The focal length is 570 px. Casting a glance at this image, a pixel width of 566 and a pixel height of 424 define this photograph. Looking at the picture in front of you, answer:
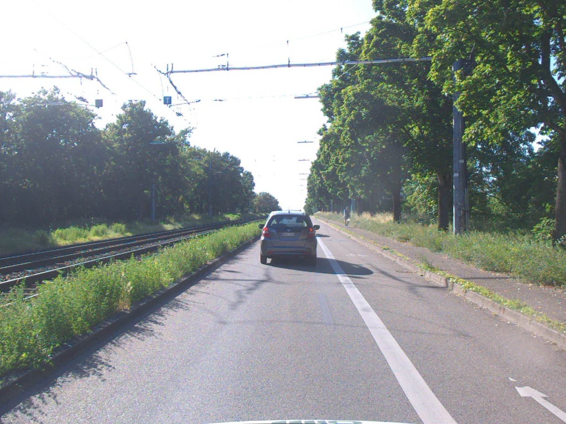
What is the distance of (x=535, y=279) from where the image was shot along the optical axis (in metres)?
11.3

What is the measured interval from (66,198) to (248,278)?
50.3 m

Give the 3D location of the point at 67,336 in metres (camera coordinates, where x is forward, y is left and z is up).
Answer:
(6.11, 2.29, -1.27)

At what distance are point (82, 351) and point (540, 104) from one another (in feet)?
37.9

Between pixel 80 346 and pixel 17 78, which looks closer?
pixel 80 346

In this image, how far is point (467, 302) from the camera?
10.0 metres

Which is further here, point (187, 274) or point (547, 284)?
point (187, 274)

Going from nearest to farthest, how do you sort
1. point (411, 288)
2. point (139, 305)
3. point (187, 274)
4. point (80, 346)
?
point (80, 346) < point (139, 305) < point (411, 288) < point (187, 274)

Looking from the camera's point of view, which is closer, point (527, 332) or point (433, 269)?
point (527, 332)

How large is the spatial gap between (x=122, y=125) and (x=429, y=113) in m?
49.7

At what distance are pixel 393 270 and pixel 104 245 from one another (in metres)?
15.9

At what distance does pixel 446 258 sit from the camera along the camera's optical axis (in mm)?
17486

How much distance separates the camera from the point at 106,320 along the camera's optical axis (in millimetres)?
7296

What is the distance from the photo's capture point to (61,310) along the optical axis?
6.39 meters

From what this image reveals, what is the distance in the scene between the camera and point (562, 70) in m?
13.1

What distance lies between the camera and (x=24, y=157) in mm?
49676

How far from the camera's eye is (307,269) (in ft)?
50.0

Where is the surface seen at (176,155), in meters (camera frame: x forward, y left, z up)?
(65.22, 12.18, 6.16)

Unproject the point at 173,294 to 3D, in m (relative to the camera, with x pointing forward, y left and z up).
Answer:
(10.30, 1.98, -1.42)

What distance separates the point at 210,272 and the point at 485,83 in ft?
31.7

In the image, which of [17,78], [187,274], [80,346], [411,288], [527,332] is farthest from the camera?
[17,78]

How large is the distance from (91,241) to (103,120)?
1702 inches

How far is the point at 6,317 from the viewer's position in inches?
234
